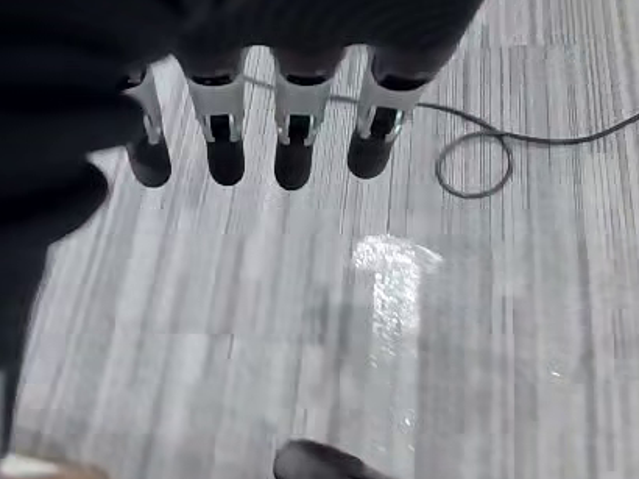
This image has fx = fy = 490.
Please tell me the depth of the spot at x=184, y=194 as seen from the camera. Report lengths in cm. 66.4
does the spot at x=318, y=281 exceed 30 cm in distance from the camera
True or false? true
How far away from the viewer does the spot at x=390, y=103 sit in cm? 15.9
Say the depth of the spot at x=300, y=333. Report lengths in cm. 59.3
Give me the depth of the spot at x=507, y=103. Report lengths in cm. 69.3
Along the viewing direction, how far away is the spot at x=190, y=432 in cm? 56.0
